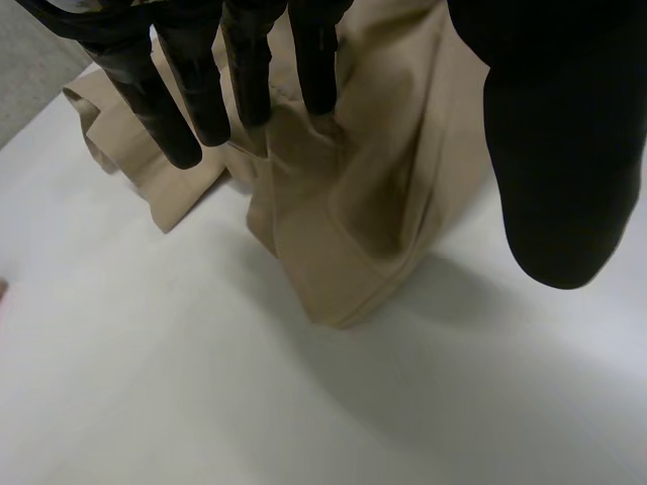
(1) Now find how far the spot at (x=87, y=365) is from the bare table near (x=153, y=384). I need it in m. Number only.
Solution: 0.055
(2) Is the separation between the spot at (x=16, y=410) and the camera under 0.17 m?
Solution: No.
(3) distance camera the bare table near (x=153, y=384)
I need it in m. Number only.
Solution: 0.204
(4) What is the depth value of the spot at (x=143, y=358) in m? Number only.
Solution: 0.215
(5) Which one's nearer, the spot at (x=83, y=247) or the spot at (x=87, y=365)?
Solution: spot at (x=87, y=365)
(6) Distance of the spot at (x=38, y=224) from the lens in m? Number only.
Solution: 0.351
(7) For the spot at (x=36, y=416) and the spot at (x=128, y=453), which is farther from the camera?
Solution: spot at (x=36, y=416)
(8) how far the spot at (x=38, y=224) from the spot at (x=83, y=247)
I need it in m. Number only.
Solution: 0.095
